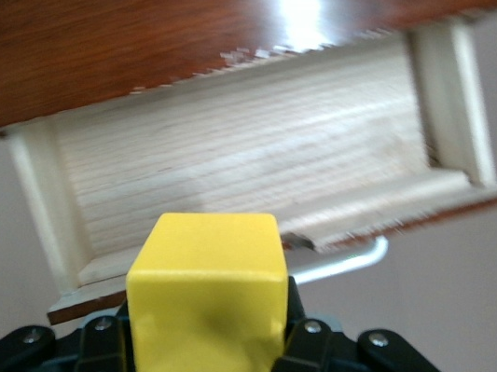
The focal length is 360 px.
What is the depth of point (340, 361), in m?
0.104
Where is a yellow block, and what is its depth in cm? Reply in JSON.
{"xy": [207, 281], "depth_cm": 11.0}
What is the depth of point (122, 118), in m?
0.292
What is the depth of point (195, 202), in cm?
29.9
